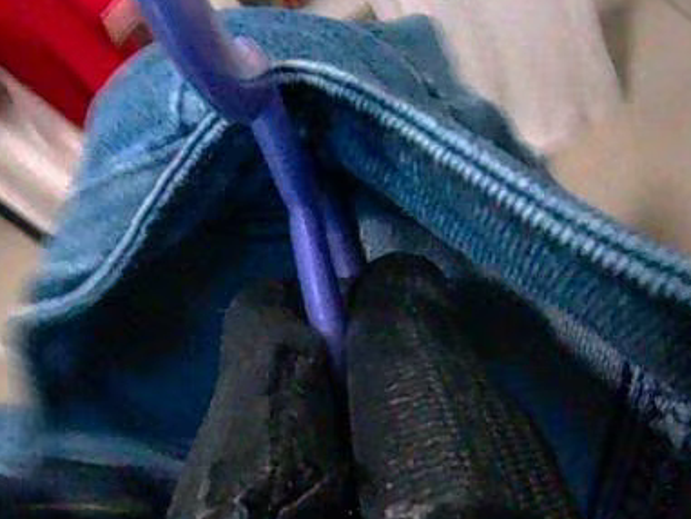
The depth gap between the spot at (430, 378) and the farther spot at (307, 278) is 2 cm.
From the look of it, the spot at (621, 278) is 8 cm from the camera.
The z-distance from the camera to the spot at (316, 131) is 9 cm.
